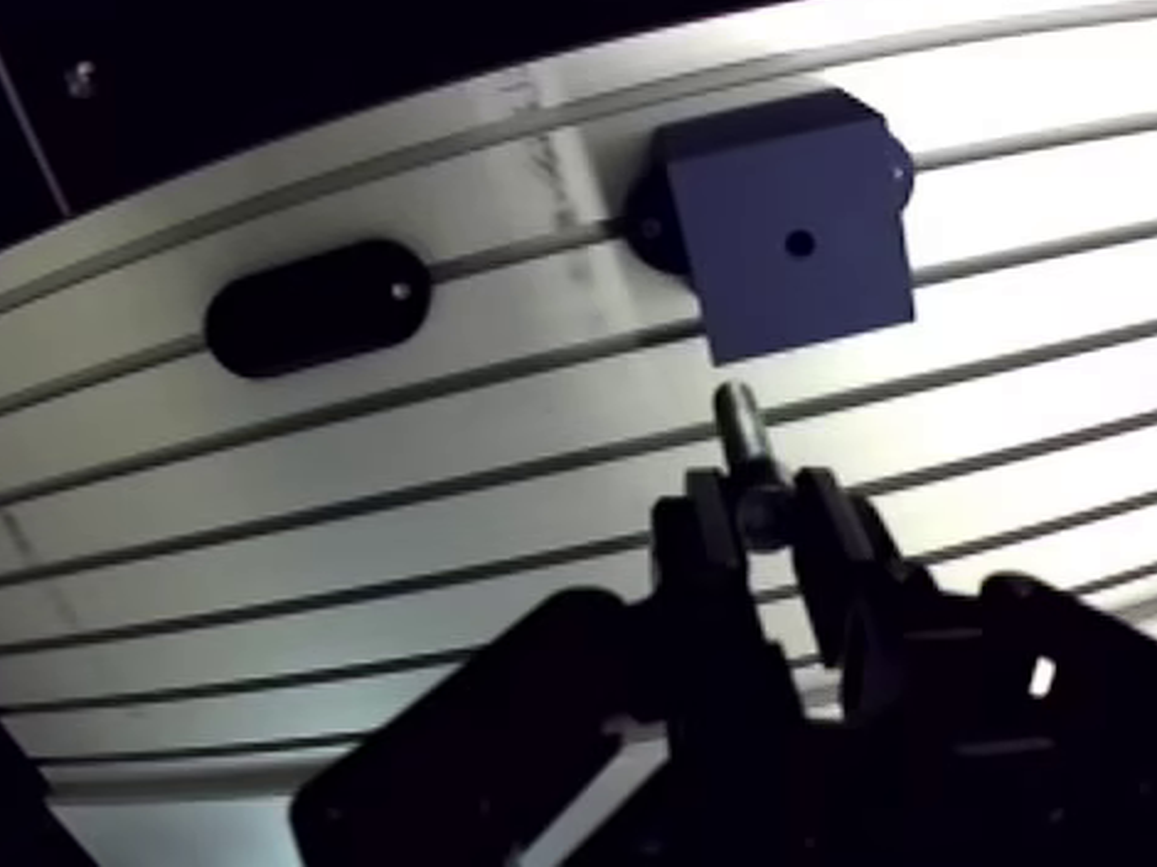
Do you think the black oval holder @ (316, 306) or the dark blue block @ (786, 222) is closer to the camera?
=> the dark blue block
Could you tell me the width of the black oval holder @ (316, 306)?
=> approximately 5 cm
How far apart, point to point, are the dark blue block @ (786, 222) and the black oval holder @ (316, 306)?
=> approximately 19 cm
